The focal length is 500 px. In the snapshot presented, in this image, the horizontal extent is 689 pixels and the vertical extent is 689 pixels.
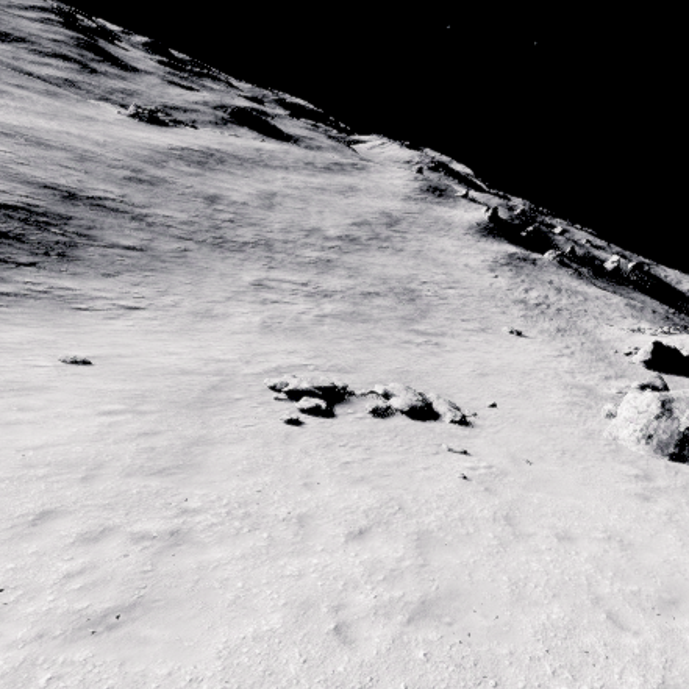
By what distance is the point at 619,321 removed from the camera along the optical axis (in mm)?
50909

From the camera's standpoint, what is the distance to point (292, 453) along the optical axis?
12.7m

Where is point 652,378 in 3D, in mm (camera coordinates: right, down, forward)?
(12017, 1341, 18320)

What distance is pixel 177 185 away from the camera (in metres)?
57.6

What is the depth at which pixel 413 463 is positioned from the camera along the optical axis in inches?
508

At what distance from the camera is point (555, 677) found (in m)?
6.49

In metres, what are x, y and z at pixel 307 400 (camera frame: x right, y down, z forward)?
(-1.07, 1.69, 16.20)

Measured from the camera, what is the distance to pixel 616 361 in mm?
36246

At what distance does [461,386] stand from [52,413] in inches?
585

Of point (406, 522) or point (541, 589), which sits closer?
point (541, 589)

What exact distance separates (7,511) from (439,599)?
7141 millimetres

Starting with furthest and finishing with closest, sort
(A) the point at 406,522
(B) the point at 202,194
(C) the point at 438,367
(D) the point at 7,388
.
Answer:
(B) the point at 202,194
(C) the point at 438,367
(D) the point at 7,388
(A) the point at 406,522

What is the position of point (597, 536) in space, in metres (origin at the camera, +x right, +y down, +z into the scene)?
(5.19, 3.89, 10.03)

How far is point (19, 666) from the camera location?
6.30 metres

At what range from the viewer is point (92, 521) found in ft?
30.1

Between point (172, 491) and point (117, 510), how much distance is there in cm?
103

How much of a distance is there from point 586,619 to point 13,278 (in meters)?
25.3

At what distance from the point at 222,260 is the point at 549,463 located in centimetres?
2999

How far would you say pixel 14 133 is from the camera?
51730 millimetres

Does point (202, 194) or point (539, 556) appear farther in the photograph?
point (202, 194)

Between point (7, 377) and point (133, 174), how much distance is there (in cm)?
4510

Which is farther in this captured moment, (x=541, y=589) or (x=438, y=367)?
(x=438, y=367)

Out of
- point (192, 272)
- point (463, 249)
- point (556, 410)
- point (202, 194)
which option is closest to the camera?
point (556, 410)
